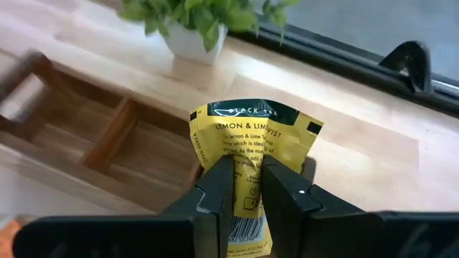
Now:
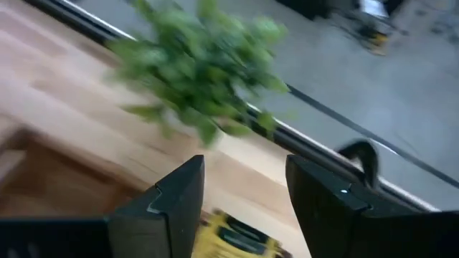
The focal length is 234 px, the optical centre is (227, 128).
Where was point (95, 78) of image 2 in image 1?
[108, 24]
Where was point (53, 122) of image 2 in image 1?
[76, 65]
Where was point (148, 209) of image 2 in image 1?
on the gripper
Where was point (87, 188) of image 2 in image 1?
[112, 115]
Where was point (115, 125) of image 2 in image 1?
[132, 62]
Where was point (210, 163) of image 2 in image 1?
[229, 87]
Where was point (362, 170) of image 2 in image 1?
[410, 77]
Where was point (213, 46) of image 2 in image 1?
out of view
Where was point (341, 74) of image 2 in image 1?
[390, 13]
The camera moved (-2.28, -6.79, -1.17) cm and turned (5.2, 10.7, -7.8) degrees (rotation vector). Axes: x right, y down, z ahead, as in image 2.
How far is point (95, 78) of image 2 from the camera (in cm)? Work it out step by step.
Same point in image 1: (108, 24)
Lens distortion: small
With the camera's turn undone = (108, 24) rotated by (-5.2, -10.7, 7.8) degrees = (69, 19)
Parallax in y = 19 - 78 = -59 px
Pixels from centre = 19 - 128 = -109 px
Depth = (focal length * move down - pixels from centre * move ahead) / parallax = (234 * (-6.79) - (-109) * (-1.17)) / (-59) = (-1588.86 - 127.53) / (-59) = -1716.39 / (-59) = 29.1 cm
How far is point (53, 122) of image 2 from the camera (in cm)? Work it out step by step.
Same point in image 1: (76, 65)
Lens distortion: small
With the camera's turn undone = (76, 65) rotated by (-5.2, -10.7, 7.8) degrees = (21, 54)
Parallax in y = 54 - 122 = -68 px
Pixels from centre = 54 - 128 = -74 px
Depth = (focal length * move down - pixels from centre * move ahead) / parallax = (234 * (-6.79) - (-74) * (-1.17)) / (-68) = (-1588.86 - 86.58) / (-68) = -1675.44 / (-68) = 24.6 cm
